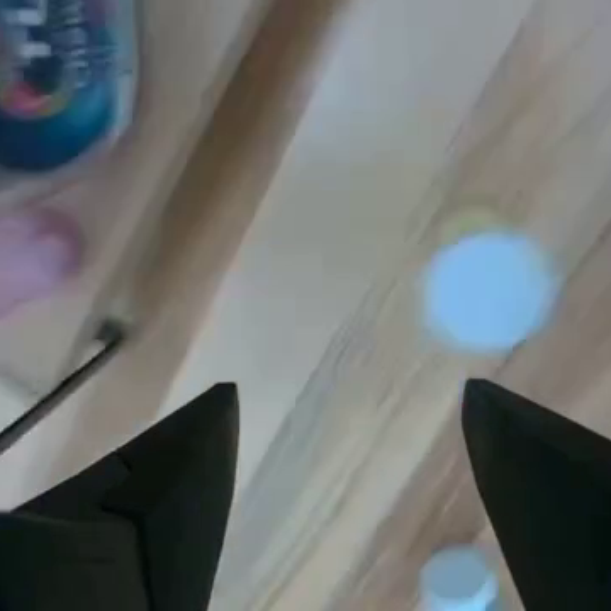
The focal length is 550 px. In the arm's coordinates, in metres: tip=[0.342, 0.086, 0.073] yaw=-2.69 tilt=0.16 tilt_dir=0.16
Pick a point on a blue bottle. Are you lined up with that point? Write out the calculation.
Blue bottle: pixel (22, 77)
Going straight down, the gripper lands at: (369, 295)
Offset right in the image ≈ -0.054 m
Offset up in the image ≈ 0.061 m
Image right, in the arm's axes = (cos(yaw), sin(yaw)) = (cos(-2.69), sin(-2.69)) = (-0.900, -0.436)
Image up, in the arm's axes = (-sin(yaw), cos(yaw)) = (0.436, -0.900)
Move = offset right × image right + offset up × image up = -0.054 × (-0.900, -0.436) + 0.061 × (0.436, -0.900) = (0.075, -0.031) m
New position = tip + move = (0.342, 0.086) + (0.075, -0.031) = (0.417, 0.055) m
Distance to move = √(0.075² + (-0.031)²) = 0.081 m
Lined up (within 0.02 m)? 0.081 ≥ 0.02, so no
